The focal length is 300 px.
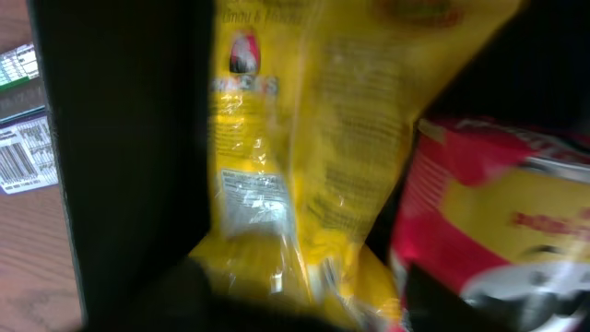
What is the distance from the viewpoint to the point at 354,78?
96 millimetres

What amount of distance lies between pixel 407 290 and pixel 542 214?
41 millimetres

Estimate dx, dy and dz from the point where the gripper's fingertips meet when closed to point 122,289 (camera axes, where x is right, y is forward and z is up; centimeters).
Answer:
(-6.9, 2.3, -1.5)

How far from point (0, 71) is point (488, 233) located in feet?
0.724

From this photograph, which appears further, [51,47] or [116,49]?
[116,49]

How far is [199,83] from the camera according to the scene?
0.480ft

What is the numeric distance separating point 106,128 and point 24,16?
11.4 cm

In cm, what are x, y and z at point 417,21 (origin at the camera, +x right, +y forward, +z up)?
(3.7, 9.1, 4.4)

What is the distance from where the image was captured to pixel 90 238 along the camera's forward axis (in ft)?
0.326

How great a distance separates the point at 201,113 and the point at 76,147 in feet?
0.222

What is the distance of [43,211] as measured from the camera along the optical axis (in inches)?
7.89

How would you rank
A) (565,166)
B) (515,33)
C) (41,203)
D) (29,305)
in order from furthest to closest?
(29,305) → (41,203) → (515,33) → (565,166)

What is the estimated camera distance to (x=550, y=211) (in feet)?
0.257

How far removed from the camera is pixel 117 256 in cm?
11.3

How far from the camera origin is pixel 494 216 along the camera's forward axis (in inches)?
3.30

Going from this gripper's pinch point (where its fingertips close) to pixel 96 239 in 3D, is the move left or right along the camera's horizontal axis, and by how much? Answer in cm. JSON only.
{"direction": "left", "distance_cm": 6.8}

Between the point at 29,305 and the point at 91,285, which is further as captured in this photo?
the point at 29,305

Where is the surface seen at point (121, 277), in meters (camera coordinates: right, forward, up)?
(-0.069, 0.117, -0.044)

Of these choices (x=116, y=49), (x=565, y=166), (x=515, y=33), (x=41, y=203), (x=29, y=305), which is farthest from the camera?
(x=29, y=305)

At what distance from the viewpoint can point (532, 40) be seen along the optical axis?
0.120 meters

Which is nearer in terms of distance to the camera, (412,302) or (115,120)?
(412,302)

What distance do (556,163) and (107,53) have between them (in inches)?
5.28

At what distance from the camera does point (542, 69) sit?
0.123 metres

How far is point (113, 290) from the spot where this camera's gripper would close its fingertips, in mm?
73

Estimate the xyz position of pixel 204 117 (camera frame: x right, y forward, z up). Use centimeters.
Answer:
(-4.7, 15.2, 2.5)

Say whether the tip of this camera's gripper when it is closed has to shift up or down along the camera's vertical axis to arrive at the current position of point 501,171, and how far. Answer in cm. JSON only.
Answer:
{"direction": "up", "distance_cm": 3.2}
